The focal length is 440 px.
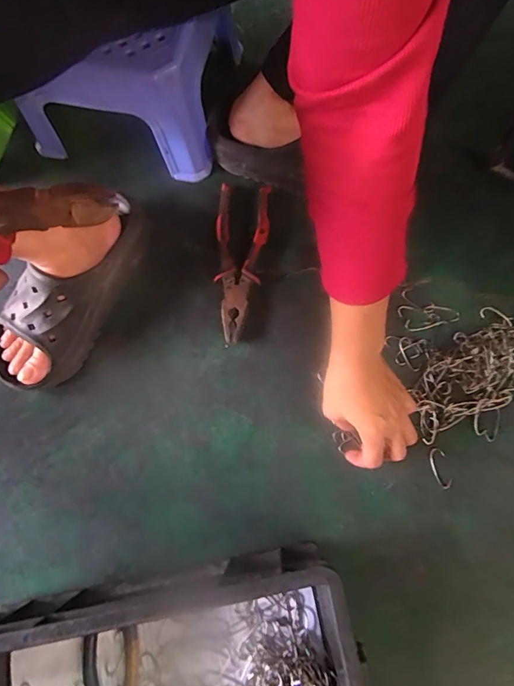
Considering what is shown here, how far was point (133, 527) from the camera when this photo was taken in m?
0.481

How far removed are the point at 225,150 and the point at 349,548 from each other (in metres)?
0.471

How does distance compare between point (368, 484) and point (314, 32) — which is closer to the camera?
point (314, 32)

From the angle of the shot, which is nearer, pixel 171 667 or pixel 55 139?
pixel 171 667

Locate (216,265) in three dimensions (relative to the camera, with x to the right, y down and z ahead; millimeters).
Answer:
(-50, -97, 545)

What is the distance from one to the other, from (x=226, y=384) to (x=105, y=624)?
0.242 metres

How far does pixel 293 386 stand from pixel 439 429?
0.162 m

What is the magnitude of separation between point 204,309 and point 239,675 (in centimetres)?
36.6

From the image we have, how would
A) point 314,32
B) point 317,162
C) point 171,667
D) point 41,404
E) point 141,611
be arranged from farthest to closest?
point 41,404 → point 171,667 → point 141,611 → point 317,162 → point 314,32

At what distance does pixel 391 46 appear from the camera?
20.9 centimetres

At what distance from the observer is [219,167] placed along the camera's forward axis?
557 millimetres

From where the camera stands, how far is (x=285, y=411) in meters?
0.491

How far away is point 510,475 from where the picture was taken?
0.471 meters

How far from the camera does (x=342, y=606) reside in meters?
0.346

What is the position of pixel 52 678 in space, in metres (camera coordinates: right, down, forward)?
(-0.195, 0.317, 0.440)

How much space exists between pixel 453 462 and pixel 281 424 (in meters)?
0.188

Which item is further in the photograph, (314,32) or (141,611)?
(141,611)

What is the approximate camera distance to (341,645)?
0.341m

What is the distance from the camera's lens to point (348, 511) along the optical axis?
468 mm

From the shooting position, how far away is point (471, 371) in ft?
1.569

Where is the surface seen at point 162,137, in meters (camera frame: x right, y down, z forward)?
(-0.109, -0.239, 0.497)

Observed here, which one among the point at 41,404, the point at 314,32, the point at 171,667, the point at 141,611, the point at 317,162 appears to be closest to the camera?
the point at 314,32

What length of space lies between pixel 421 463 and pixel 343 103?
372 mm
